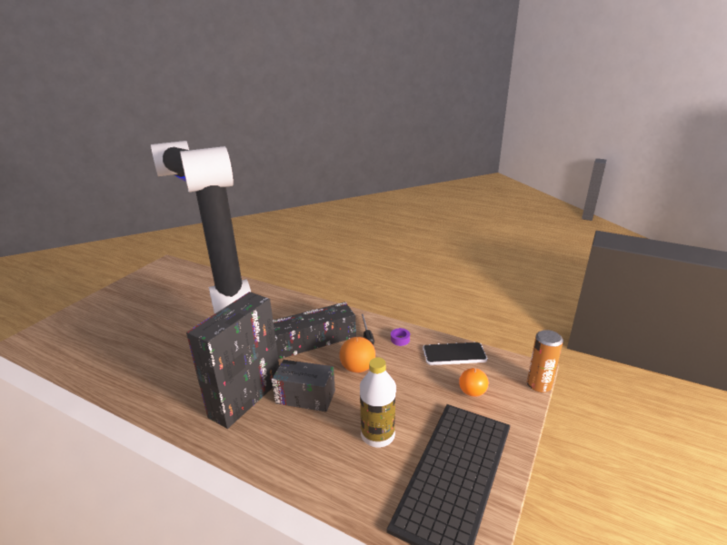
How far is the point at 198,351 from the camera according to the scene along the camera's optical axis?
2.863 ft

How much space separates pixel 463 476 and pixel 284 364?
0.421 metres

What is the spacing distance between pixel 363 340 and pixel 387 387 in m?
0.236

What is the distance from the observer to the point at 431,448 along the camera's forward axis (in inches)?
34.58

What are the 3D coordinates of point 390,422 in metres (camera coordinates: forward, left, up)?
(0.884, -0.050, -0.281)

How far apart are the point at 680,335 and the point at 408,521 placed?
167.6cm

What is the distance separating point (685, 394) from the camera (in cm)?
191.5

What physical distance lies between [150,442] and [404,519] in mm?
496

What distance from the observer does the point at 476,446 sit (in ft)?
2.899

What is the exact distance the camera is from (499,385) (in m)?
1.043

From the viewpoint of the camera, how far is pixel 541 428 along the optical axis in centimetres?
93.6

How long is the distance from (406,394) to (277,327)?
1.126ft

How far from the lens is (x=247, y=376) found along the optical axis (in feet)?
3.155

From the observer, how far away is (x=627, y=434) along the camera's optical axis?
68.70 inches

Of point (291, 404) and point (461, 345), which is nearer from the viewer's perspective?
point (291, 404)

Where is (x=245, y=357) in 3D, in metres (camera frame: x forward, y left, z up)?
(0.942, 0.234, -0.169)

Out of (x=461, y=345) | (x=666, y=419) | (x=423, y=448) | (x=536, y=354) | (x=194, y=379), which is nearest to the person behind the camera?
(x=423, y=448)

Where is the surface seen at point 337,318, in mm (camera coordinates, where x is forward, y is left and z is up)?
(1157, 63, -112)

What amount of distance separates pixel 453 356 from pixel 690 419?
4.235ft

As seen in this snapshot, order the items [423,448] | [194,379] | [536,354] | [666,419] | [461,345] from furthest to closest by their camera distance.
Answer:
[666,419]
[461,345]
[194,379]
[536,354]
[423,448]

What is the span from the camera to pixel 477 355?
1120mm

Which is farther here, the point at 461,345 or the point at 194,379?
the point at 461,345

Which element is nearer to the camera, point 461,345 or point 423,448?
point 423,448
